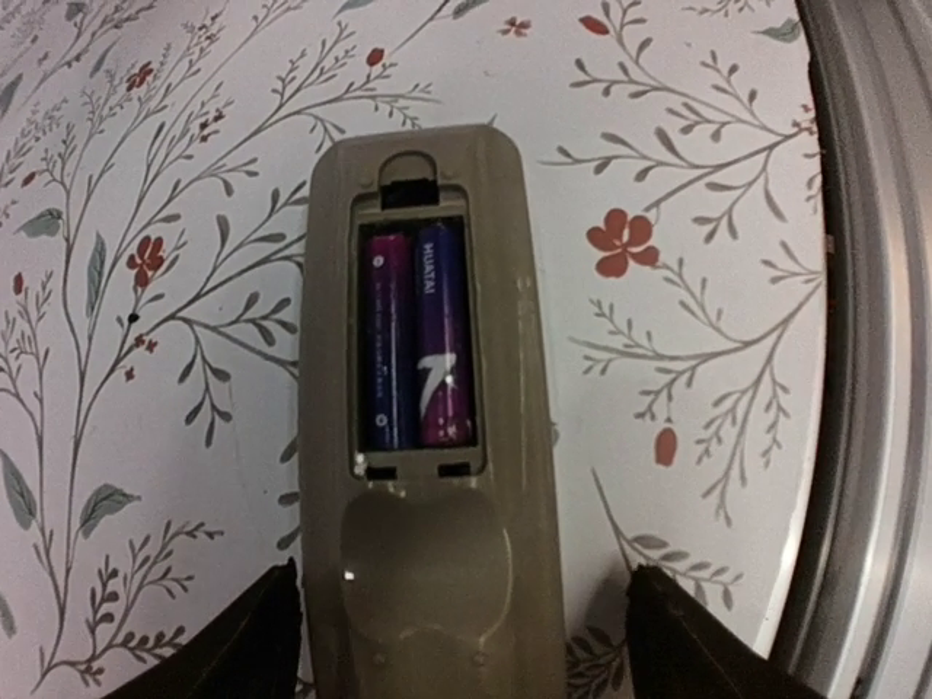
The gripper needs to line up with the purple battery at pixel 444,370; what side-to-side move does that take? 0.4 cm left
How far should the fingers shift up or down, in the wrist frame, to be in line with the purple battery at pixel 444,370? 4.4 cm up
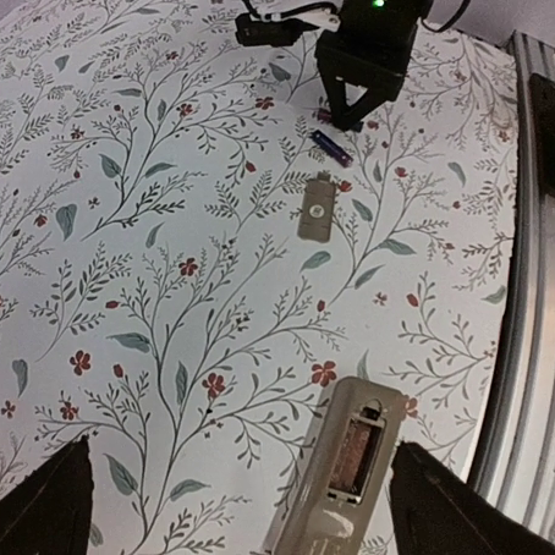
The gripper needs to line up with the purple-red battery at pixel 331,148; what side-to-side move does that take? 7.6 cm right
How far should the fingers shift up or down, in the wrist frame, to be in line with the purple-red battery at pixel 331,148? 2.3 cm up
